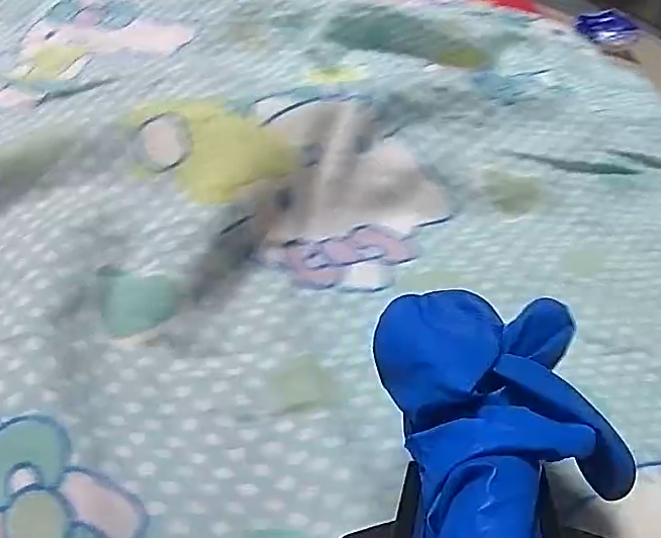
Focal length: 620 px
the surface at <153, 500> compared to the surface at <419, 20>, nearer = The surface at <153, 500>
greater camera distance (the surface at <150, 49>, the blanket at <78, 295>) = The surface at <150, 49>
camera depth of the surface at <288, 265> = 19 cm
